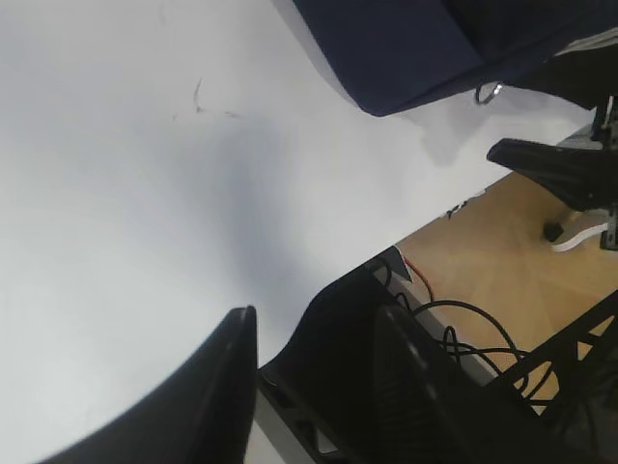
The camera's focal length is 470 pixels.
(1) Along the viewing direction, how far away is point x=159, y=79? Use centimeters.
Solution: Estimated at 29.3 centimeters.
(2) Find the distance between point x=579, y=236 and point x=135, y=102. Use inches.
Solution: The distance is about 52.9 inches.
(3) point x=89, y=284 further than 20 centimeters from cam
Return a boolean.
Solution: true
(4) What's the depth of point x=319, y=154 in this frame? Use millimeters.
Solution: 331 millimeters, roughly.
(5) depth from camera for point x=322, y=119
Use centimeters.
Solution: Somewhere near 33.1 centimeters.
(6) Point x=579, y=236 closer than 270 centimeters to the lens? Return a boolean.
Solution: true
